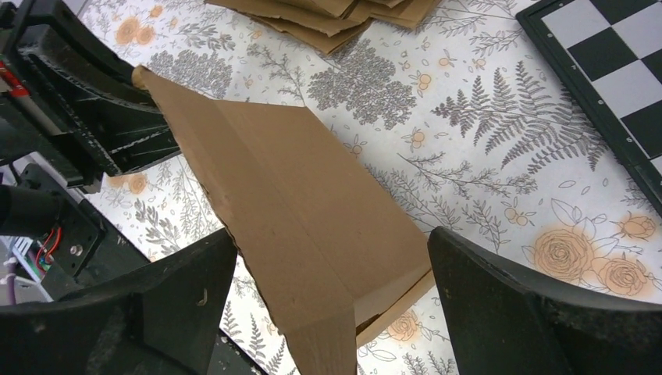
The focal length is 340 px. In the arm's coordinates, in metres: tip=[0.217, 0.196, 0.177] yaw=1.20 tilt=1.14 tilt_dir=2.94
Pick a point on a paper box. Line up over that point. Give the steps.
Paper box: pixel (329, 241)
Where the gripper would land: (356, 240)
Error right in the image: about -0.010 m
Error up in the image: about -0.002 m
Image right, in the arm's axes = (cos(yaw), sin(yaw)) = (cos(1.20), sin(1.20)) = (0.362, 0.932)
Image up, in the arm's axes = (-sin(yaw), cos(yaw)) = (-0.932, 0.362)
Move = error right * image right + error up * image up = -0.010 * (0.362, 0.932) + (-0.002) * (-0.932, 0.362) = (-0.002, -0.010) m
Target = tip + move = (0.217, 0.196) + (-0.002, -0.010) = (0.215, 0.186) m
Distance to move = sqrt((-0.002)^2 + (-0.010)^2) = 0.010 m
Lined up before the move (within 0.02 m)? 0.010 < 0.02, so yes
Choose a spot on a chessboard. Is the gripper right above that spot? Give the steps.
Chessboard: pixel (596, 37)
Where the gripper would land: (356, 240)
Error right in the image: about 0.172 m
Error up in the image: about 0.167 m
Image right, in the arm's axes = (cos(yaw), sin(yaw)) = (cos(1.20), sin(1.20)) = (0.362, 0.932)
Image up, in the arm's axes = (-sin(yaw), cos(yaw)) = (-0.932, 0.362)
Move = error right * image right + error up * image up = 0.172 * (0.362, 0.932) + 0.167 * (-0.932, 0.362) = (-0.093, 0.221) m
Target = tip + move = (0.217, 0.196) + (-0.093, 0.221) = (0.124, 0.417) m
Distance to move = sqrt((-0.093)^2 + 0.221^2) = 0.240 m
Lined up (within 0.02 m)? 0.240 >= 0.02, so no
